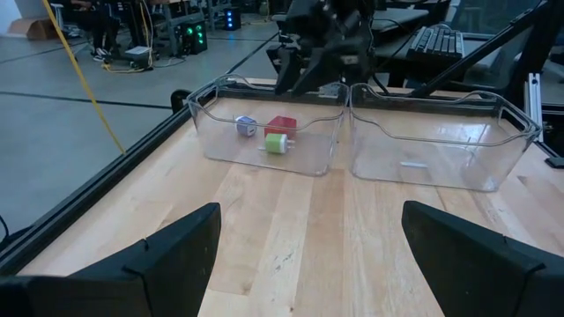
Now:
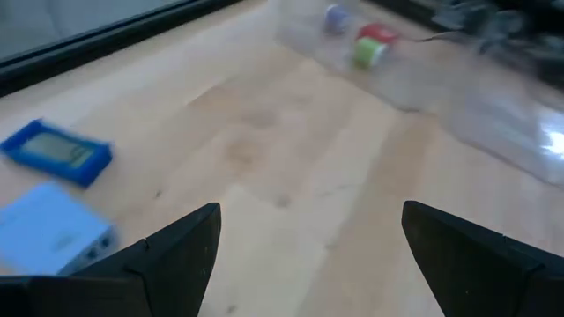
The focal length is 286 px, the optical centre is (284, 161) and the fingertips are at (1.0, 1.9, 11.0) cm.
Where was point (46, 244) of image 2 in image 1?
out of view
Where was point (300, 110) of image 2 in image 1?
[239, 206]
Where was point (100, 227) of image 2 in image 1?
out of view
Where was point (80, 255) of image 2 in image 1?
out of view
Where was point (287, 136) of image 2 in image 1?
[234, 232]
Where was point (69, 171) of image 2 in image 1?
out of view
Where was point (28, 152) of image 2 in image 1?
out of view
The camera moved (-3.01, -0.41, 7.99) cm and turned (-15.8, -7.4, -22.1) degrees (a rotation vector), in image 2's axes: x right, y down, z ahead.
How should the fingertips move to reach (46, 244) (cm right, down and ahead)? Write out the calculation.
Same point in image 1: out of view, so can't triangulate
Estimated depth ~ 16.6 cm
Right of the camera ~ -14.0 cm
Down from the camera ~ 4.9 cm
Offset = (right, down, depth) - fingertips = (-14.0, 4.9, 16.6) - (1.0, 1.9, 11.0) = (-15.0, 3.0, 5.6) cm
Between the fingers? no
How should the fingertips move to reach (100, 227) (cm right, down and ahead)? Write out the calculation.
Same point in image 1: out of view, so can't triangulate
Estimated depth ~ 17.7 cm
Right of the camera ~ -11.5 cm
Down from the camera ~ 4.2 cm
Offset = (right, down, depth) - fingertips = (-11.5, 4.2, 17.7) - (1.0, 1.9, 11.0) = (-12.5, 2.3, 6.7) cm
Between the fingers? no
